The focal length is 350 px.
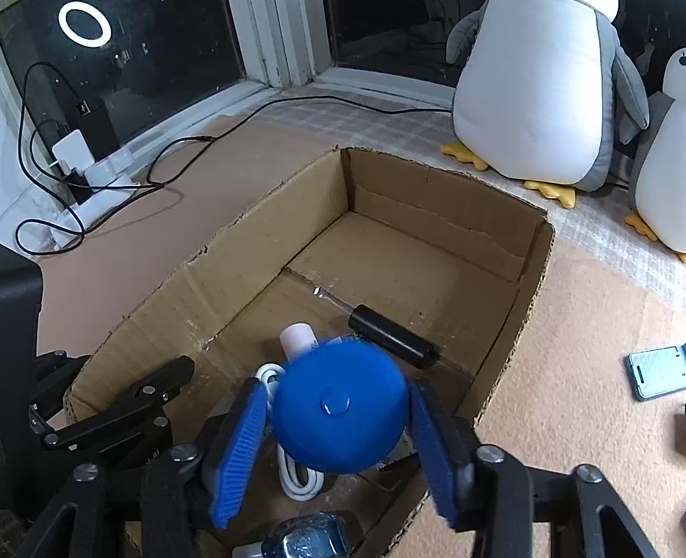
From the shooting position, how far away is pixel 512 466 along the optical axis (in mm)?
67

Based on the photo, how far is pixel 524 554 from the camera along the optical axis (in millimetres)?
41

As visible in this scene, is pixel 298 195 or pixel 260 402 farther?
pixel 298 195

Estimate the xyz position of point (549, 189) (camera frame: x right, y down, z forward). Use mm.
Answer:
(201, -89, 289)

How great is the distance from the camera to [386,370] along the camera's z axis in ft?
0.362

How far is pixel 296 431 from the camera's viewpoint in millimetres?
104

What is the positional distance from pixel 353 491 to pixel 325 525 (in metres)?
0.026

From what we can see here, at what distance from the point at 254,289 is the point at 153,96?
416 millimetres

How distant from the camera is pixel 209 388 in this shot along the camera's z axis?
0.644 ft

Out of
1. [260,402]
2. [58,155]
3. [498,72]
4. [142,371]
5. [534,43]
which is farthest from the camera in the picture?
[58,155]

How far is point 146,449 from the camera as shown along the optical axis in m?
0.117

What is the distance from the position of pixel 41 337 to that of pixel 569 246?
0.492m

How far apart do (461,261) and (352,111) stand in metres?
0.305

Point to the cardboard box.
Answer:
(515,310)

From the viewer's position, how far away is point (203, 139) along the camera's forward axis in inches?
16.98

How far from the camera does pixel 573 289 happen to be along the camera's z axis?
0.724 ft

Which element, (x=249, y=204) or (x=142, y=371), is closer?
(x=142, y=371)

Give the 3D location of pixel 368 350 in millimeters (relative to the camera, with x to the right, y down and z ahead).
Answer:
(8, 24, 114)
